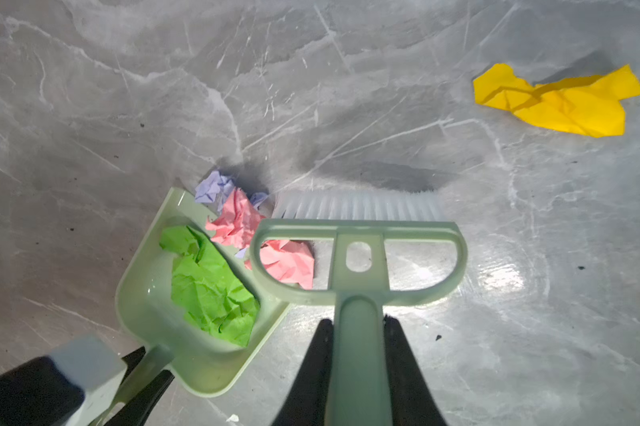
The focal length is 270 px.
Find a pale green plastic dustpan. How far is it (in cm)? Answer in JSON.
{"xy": [150, 299], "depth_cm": 24.1}
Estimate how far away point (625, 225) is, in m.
0.164
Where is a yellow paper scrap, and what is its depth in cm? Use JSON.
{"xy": [560, 103], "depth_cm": 15.4}
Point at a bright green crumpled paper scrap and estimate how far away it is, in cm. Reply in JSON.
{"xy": [210, 286], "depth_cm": 21.4}
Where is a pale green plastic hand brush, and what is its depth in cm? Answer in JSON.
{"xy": [358, 233], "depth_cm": 11.8}
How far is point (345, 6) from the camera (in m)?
0.182
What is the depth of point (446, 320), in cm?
19.3
